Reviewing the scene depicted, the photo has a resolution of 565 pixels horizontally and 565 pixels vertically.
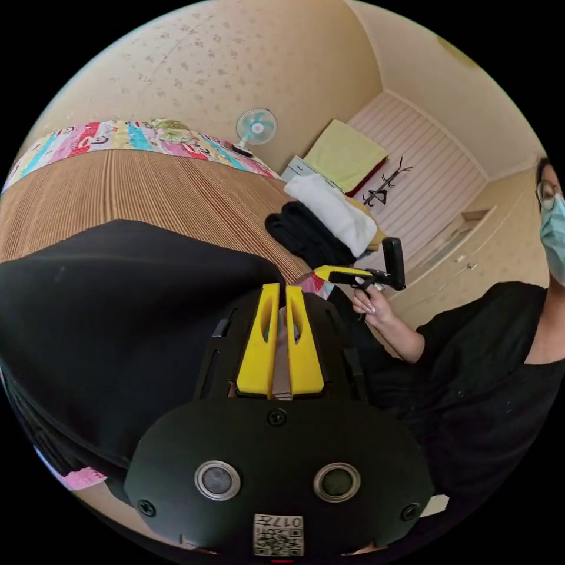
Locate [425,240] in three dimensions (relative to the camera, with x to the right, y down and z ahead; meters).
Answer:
(2.233, -0.761, 2.017)

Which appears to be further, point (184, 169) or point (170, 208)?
point (184, 169)

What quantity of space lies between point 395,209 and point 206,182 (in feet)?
8.527

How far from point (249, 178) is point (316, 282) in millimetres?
782

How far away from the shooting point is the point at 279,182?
121.0cm

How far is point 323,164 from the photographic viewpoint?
200.4 cm

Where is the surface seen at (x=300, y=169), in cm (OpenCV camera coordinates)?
(21.4, -168.7, 201.5)

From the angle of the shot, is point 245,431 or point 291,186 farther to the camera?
point 291,186

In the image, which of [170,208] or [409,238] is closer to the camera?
[170,208]

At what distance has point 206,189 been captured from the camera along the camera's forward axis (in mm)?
541

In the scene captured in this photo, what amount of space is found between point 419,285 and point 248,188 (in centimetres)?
175.1

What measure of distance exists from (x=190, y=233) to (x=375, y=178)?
269.1cm

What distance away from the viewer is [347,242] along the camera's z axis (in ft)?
1.838

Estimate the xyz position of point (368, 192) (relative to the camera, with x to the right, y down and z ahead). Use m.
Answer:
(1.243, -1.444, 2.076)

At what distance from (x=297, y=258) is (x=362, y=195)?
2261 millimetres

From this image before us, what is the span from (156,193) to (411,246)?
3.018 m

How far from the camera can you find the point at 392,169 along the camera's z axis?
5.847ft

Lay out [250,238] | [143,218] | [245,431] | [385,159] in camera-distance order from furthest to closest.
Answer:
[385,159]
[250,238]
[143,218]
[245,431]

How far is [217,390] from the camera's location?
0.058 metres

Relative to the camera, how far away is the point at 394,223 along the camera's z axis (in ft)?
7.002

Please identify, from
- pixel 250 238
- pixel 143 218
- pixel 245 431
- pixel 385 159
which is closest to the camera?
pixel 245 431

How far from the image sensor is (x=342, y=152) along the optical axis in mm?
1811

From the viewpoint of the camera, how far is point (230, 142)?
1259mm
